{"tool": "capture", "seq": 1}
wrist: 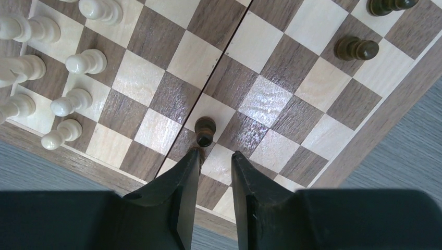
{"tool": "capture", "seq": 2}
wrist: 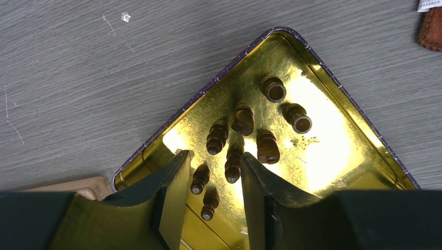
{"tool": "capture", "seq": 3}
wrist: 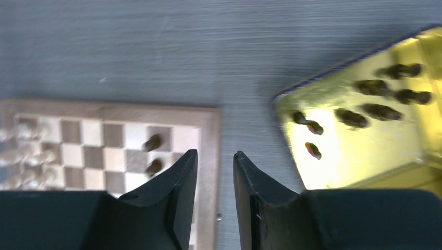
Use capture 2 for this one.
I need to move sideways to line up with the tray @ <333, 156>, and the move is 103 mm to the right.
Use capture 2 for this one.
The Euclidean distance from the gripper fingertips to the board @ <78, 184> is 170 mm.
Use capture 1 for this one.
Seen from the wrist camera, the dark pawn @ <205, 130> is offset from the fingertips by 6 mm to the left.
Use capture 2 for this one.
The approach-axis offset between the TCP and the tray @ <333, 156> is 23 mm.
